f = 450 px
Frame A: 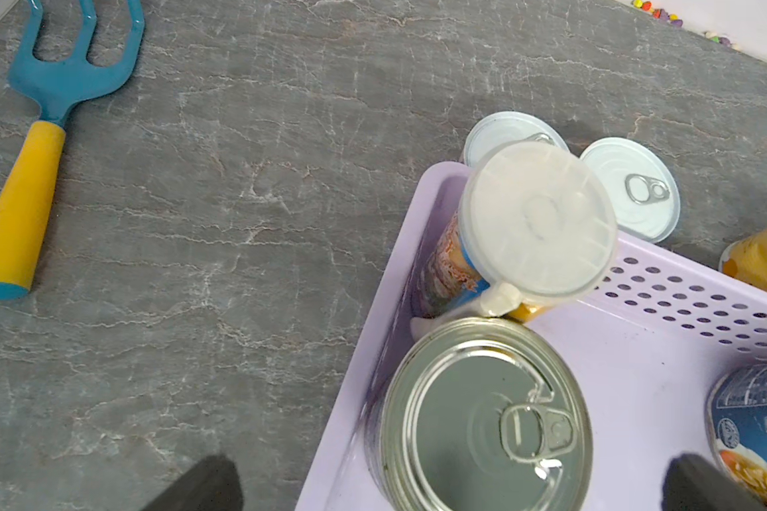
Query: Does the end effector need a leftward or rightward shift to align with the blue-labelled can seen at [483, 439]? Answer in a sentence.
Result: To reach the blue-labelled can seen at [483, 439], the hand has to go right.
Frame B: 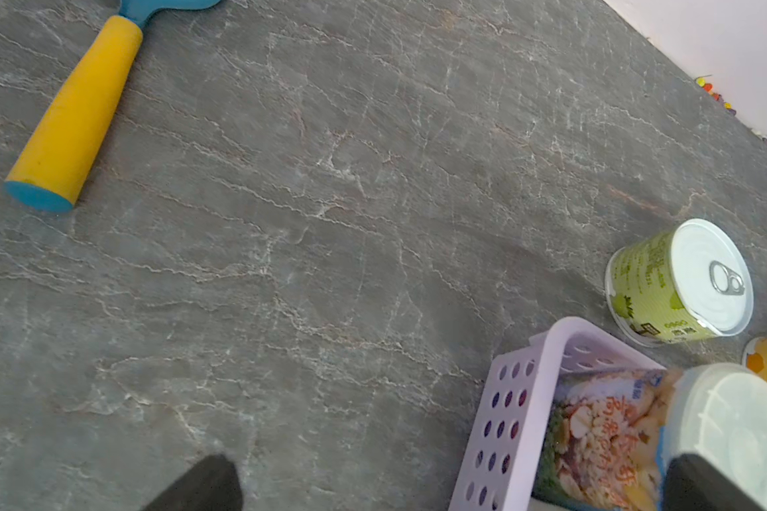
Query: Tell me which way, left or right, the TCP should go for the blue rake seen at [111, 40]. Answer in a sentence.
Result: With the gripper as reference, the blue rake seen at [111, 40] sits to the left.
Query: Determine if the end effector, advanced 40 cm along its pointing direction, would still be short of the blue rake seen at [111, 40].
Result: nope
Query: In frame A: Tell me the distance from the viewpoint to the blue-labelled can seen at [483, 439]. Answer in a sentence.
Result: The blue-labelled can seen at [483, 439] lies at roughly 16.3 cm from the camera.
